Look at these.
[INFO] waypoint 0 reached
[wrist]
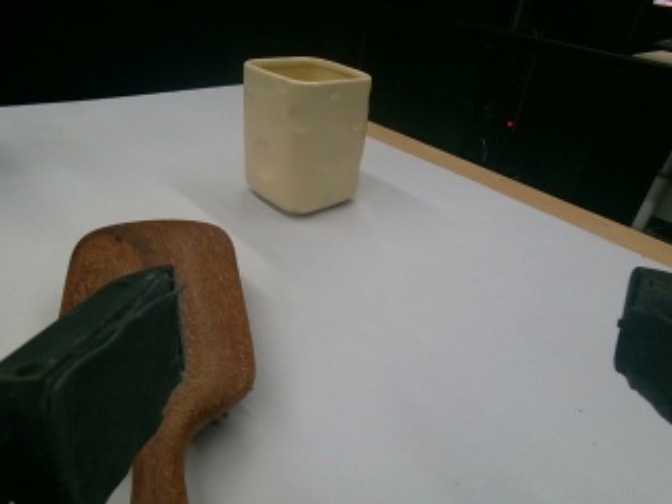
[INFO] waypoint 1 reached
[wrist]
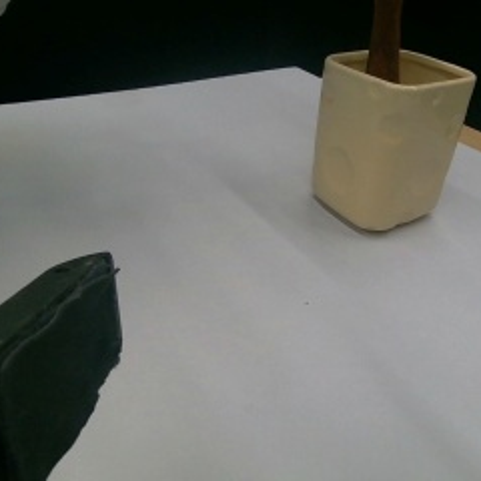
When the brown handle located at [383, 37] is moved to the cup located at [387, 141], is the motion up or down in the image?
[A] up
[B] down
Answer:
B
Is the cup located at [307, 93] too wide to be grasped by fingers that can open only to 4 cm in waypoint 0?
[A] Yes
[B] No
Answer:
A
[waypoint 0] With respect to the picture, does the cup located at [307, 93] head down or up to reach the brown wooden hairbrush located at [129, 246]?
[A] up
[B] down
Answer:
B
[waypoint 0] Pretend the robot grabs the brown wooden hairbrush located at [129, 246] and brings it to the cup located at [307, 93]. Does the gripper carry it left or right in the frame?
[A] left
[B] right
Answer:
B
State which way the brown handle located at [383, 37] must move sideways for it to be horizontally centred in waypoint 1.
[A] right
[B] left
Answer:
B
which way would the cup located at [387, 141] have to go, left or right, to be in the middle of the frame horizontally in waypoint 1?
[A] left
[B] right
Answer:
A
